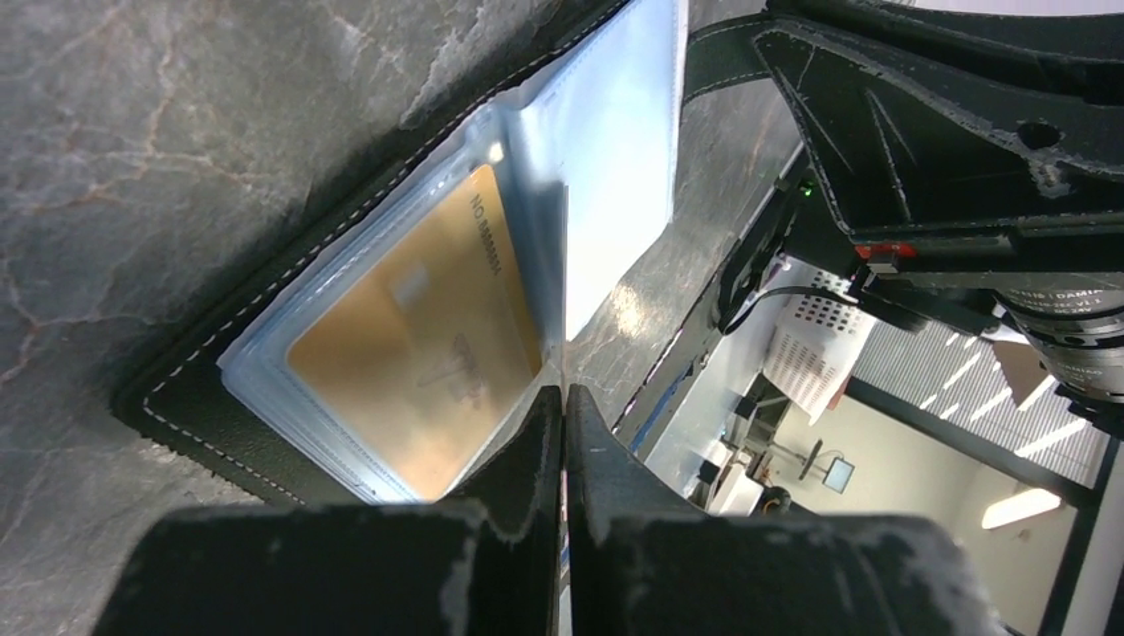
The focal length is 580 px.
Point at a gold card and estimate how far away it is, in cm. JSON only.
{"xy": [415, 358], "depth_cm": 12.3}
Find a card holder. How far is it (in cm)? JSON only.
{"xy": [567, 131], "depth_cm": 13.2}
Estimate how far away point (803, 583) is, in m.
0.031
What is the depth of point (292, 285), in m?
0.092
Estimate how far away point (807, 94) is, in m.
0.180
